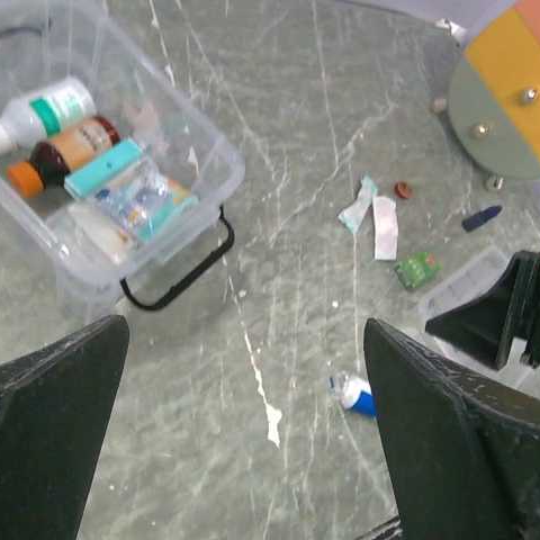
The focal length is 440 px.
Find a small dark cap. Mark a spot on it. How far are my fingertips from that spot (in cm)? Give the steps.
Where the fingertips would meet: pixel (265, 328), depth ≈ 14.9 cm
Small dark cap: pixel (484, 213), depth ≈ 61.4 cm
Ahead = object depth − fingertip depth = 61.4 − 14.9 = 46.5 cm
Right of the fingertips ≈ 31.1 cm
Down from the fingertips ≈ -10.3 cm
Distance = √(ahead² + right² + down²) = √(46.5² + 31.1² + (-10.3)²) = 56.9 cm
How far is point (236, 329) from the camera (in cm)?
43.8
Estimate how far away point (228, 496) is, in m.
0.38
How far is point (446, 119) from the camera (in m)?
0.73
